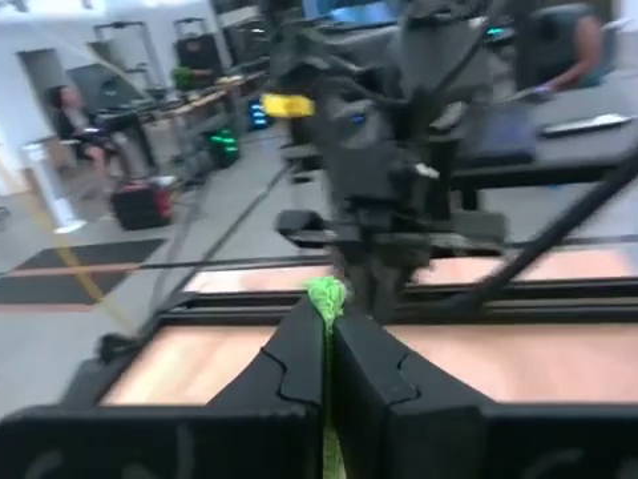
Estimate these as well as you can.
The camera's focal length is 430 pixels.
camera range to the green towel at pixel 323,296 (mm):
102
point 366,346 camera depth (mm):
78
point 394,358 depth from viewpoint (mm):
73
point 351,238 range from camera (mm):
344
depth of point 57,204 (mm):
4243
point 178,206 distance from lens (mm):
4349
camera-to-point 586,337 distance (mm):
548
